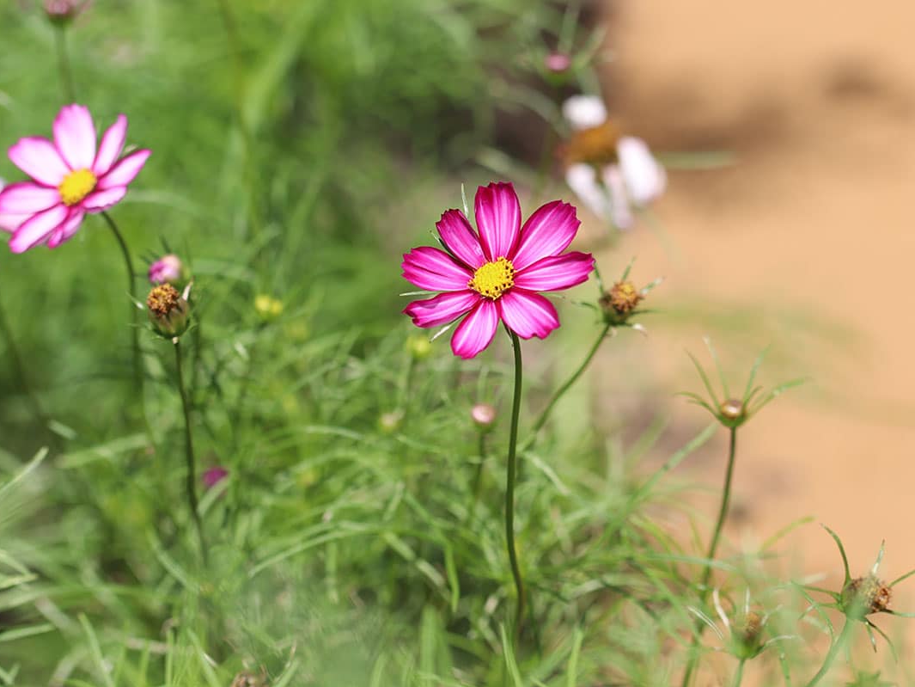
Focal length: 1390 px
Prompt: Would you mind estimating how wide the pink cosmos flower near x=496, y=269 is (centimetres)? Answer in JSON.
Response: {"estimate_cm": 6.2}

Prompt: Looking at this picture, how long is the pink petal near x=555, y=272 (centimetres)? Answer in JSON.
Response: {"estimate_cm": 2.6}

Prompt: What's the depth to the pink petal near x=555, y=272 (centimetres)? Answer in JSON.
Response: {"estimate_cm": 43.6}

